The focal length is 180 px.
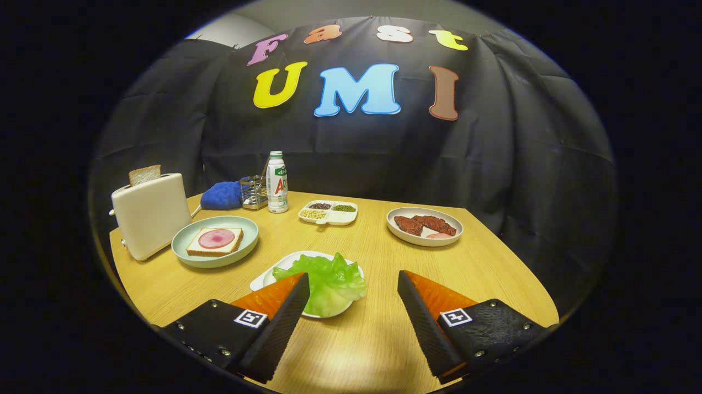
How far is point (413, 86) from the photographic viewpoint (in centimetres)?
57.4

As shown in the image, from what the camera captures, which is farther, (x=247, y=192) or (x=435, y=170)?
(x=435, y=170)

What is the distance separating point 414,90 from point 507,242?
84.1cm

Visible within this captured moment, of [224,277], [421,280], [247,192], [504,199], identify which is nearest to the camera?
[421,280]

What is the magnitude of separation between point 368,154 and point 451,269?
1.841ft

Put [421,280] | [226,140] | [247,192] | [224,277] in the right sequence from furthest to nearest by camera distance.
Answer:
[226,140], [247,192], [224,277], [421,280]

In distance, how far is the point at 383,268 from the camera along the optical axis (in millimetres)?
284

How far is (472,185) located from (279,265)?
757mm

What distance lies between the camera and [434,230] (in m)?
0.413

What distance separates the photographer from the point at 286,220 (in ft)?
1.603

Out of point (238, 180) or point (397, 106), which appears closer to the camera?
point (397, 106)

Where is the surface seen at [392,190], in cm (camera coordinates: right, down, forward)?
(16.7, -2.9, 72.4)

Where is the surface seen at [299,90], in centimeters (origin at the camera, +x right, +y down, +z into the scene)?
(-24.6, -57.9, 68.4)

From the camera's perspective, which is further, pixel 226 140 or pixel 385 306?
pixel 226 140

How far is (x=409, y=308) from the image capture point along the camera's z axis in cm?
9.8

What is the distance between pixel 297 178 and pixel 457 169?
2.255ft

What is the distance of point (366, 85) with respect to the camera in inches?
24.05

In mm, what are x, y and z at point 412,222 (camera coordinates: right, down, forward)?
(160, 77, 448)

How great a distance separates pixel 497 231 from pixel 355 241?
2.250 ft

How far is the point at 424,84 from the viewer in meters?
0.561

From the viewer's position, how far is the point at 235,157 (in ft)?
2.715

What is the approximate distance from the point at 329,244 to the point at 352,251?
53mm

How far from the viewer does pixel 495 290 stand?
0.184 m
